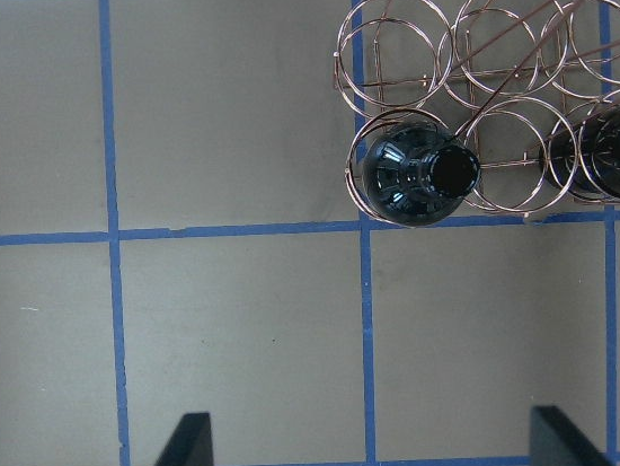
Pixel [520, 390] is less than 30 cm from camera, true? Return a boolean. False
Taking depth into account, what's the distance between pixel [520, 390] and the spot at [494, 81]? 30.3 cm.
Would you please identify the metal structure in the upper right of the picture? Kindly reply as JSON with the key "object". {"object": "wire bottle rack"}
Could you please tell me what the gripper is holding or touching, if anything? The gripper doesn't appear to be holding or touching anything.
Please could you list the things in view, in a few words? Wire rack, dark bottles, blue tape lines, grey surface, gripper fingertips
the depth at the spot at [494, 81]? 49.1 cm.
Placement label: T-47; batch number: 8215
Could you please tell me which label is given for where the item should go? The placement label is T-47.
